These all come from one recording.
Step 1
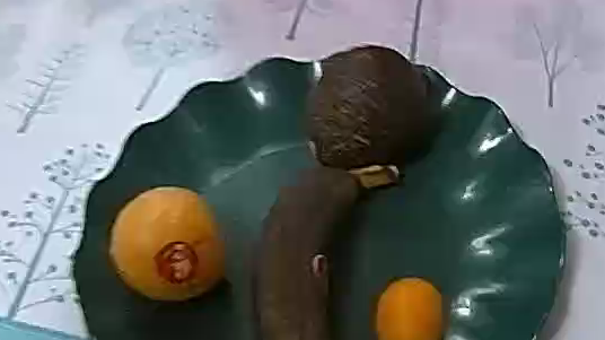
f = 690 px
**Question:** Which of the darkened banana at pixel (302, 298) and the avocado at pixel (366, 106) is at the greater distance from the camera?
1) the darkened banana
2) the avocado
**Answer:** 2

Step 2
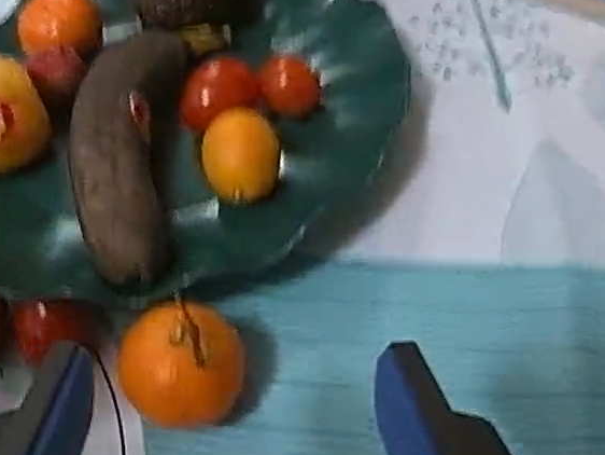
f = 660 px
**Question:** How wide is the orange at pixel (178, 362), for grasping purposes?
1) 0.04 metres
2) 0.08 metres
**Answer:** 1

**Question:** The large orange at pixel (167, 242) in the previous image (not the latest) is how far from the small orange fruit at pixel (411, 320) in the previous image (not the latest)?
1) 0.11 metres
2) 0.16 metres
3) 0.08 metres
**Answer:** 1

